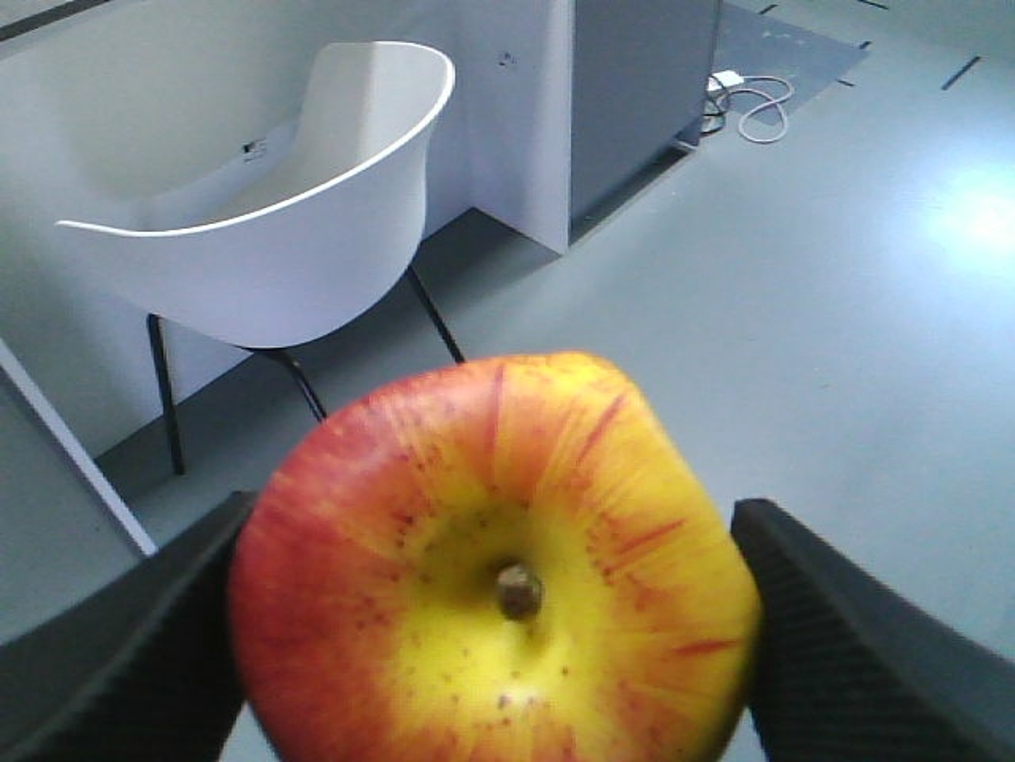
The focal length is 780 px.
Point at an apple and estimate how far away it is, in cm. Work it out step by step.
Pixel: (495, 554)
Opposite edges: (237, 557), (739, 557)
Apparent size = 739 − 237 = 502 px
Actual size ≈ 6.4 cm
Depth = focal length × actual size ÷ apparent size = 780 × 6.4 ÷ 502 = 9.9 cm
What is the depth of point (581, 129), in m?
1.734
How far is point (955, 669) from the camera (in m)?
0.073
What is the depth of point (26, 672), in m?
0.074
